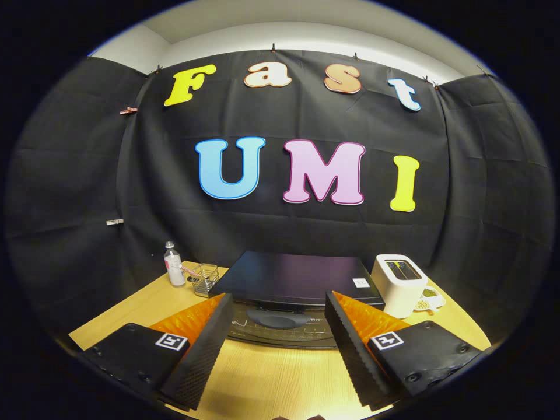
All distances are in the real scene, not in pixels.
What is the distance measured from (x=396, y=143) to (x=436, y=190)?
376 millimetres

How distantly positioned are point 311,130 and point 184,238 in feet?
2.689

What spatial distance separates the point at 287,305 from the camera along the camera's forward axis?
26.6cm

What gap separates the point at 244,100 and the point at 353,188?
2.299 feet

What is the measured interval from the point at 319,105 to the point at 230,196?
0.644 metres

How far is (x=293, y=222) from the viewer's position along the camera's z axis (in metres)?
0.824

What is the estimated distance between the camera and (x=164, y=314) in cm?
39.2

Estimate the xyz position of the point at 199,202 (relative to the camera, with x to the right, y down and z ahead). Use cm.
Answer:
(-36.9, -4.4, 82.1)

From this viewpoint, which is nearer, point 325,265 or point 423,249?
point 325,265

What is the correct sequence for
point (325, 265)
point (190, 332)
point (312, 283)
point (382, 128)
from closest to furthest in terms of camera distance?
point (190, 332), point (312, 283), point (325, 265), point (382, 128)

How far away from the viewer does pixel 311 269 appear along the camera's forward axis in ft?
1.265

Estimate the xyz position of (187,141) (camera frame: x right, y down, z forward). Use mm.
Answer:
(-442, -383, 790)

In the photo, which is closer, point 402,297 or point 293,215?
point 402,297

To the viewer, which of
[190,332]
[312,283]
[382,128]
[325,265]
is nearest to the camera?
[190,332]

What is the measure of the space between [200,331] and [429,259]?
3.973ft

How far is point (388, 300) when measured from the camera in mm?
379

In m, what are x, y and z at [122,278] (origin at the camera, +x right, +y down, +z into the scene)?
(-0.795, 0.382, 0.650)

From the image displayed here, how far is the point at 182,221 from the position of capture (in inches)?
31.67

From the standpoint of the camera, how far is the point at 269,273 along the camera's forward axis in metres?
0.368

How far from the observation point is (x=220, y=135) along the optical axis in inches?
31.11

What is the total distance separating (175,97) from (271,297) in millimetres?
1146

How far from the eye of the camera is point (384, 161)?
31.00 inches

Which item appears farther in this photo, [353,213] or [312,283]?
[353,213]
